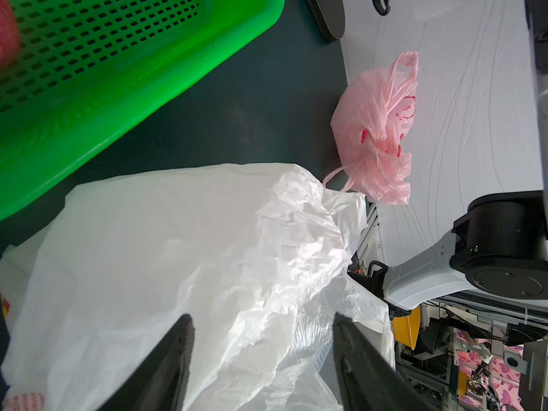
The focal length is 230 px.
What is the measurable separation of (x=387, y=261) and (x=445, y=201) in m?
0.286

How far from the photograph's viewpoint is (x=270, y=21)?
8.91 inches

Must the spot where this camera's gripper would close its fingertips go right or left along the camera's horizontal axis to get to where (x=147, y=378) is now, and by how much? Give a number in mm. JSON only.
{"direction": "left", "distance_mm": 31}

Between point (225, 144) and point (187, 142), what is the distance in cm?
5.5

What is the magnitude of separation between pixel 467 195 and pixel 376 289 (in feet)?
1.199

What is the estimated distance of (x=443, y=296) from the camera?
14.60 inches

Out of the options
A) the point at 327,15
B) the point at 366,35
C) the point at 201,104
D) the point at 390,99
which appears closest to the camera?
the point at 201,104

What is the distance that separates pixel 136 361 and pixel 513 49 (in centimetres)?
71.9

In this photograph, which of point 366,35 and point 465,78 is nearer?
point 465,78

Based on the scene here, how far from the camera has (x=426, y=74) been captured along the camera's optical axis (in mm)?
538

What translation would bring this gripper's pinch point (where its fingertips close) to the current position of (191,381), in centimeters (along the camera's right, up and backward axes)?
(-4.4, -4.7, -3.7)

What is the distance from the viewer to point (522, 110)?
0.482 m

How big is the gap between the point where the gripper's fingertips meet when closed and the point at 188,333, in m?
0.031

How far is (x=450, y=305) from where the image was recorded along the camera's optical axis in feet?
1.249

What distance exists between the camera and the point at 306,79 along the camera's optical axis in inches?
17.35

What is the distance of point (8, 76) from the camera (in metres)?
0.152

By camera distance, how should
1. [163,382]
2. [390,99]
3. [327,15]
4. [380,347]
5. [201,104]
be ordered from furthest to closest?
[327,15] > [390,99] > [380,347] > [201,104] > [163,382]

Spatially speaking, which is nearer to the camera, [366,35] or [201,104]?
[201,104]

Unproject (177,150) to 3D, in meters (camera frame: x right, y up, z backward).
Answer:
(-0.108, 0.058, -0.252)

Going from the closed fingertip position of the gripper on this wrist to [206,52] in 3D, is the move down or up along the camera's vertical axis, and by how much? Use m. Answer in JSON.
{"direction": "up", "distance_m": 0.160}

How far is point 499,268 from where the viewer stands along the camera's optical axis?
23.6 cm

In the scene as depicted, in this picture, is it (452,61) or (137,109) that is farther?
(452,61)

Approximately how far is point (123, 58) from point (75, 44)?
0.114 ft

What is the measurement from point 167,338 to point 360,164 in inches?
17.44

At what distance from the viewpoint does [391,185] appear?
416 millimetres

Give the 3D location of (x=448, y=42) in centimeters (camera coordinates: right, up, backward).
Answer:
(36.8, 32.4, -49.3)

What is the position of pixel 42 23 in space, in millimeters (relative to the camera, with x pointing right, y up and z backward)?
(-176, 130, -164)
